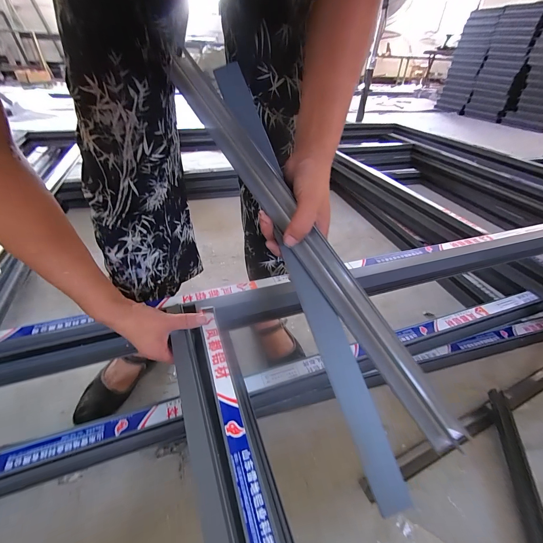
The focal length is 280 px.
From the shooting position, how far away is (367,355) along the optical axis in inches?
12.62

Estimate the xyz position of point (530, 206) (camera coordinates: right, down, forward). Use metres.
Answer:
(1.197, -0.301, 1.300)

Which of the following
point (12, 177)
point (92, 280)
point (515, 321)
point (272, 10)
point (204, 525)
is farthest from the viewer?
point (515, 321)

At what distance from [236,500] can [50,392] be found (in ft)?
1.83

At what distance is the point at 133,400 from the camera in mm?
614

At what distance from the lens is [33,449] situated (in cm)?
40.9

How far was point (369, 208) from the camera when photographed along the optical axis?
4.187ft

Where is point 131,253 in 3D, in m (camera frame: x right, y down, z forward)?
(-0.247, -0.031, 0.500)

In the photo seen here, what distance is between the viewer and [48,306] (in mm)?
818

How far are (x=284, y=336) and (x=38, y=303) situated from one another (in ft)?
2.39

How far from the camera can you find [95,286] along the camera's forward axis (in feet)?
1.14

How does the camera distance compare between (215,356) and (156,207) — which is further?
(156,207)

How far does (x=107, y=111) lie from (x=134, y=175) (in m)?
0.09

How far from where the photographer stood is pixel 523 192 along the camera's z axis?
52.96 inches

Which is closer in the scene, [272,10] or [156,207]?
[272,10]

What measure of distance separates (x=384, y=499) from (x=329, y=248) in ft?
0.88

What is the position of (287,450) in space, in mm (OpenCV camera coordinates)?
(30, 344, 542)

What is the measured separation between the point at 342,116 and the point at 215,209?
933 mm

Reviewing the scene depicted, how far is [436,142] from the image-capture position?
1.72 metres

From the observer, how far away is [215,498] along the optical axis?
266mm

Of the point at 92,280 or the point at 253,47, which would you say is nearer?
the point at 92,280

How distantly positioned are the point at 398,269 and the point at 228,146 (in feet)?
3.07

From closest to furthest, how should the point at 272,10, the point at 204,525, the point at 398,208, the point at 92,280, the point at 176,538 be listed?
the point at 204,525, the point at 92,280, the point at 272,10, the point at 176,538, the point at 398,208
